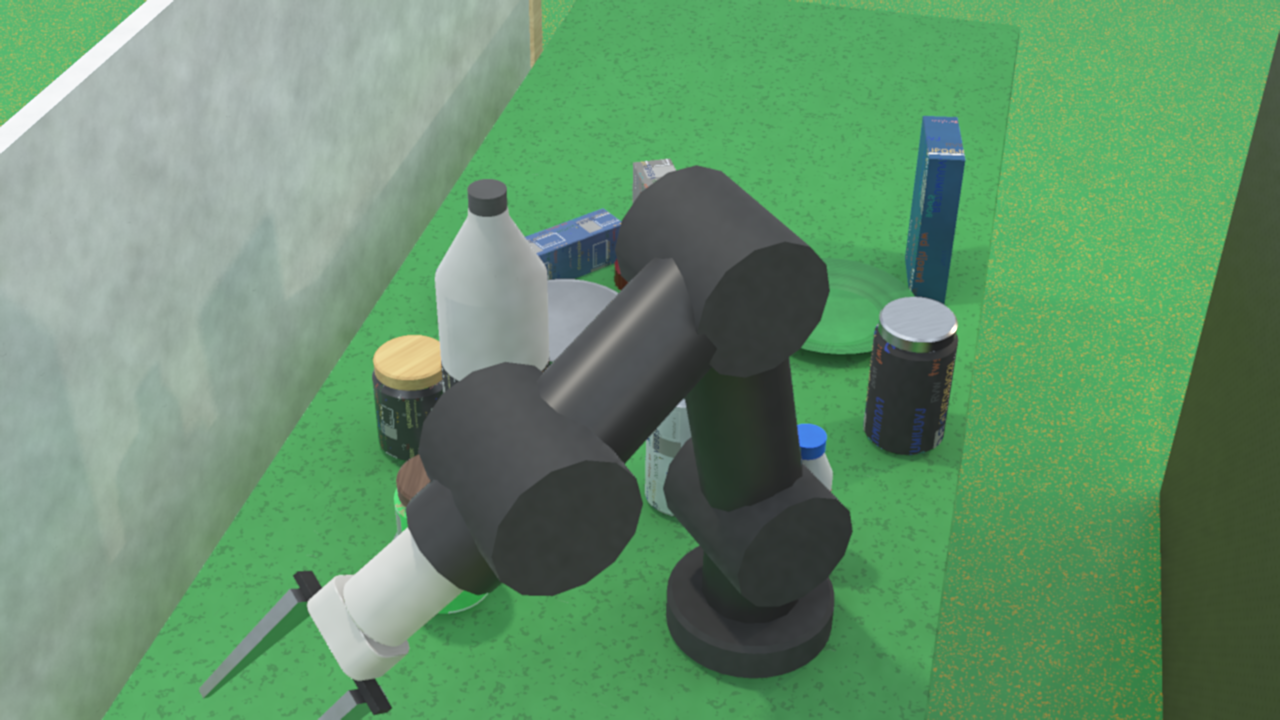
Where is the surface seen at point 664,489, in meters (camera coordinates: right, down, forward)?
(0.019, 0.099, 1.276)

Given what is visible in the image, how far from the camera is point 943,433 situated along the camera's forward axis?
4.934ft

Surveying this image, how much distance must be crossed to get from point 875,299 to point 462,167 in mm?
731

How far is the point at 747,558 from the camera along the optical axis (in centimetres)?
119.7

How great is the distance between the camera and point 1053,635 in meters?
2.380

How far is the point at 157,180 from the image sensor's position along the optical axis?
139.7cm

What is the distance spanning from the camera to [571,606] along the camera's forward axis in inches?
52.75

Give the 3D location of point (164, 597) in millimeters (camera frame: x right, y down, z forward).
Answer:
(-437, 218, 1529)

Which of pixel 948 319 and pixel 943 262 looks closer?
pixel 948 319

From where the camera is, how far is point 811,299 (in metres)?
1.085

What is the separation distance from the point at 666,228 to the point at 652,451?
1.159 ft

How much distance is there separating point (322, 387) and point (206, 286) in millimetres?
144

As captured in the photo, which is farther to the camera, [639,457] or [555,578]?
[639,457]

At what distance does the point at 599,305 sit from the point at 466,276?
1.323 feet

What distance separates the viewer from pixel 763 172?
1906mm

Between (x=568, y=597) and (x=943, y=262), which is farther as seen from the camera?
(x=943, y=262)

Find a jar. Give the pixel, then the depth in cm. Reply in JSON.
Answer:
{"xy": [405, 391], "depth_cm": 143.5}

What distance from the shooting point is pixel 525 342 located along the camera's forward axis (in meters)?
1.303
